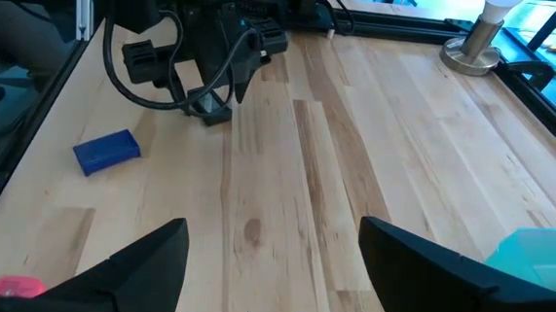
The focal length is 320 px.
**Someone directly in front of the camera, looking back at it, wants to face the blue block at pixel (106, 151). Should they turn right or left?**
right

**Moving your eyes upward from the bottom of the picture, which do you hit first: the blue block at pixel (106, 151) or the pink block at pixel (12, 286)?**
the pink block

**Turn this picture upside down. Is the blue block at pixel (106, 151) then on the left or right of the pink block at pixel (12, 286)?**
left

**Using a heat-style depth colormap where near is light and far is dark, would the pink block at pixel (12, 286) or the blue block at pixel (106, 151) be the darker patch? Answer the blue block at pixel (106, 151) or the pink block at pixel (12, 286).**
the blue block

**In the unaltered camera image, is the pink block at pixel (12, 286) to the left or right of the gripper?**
left

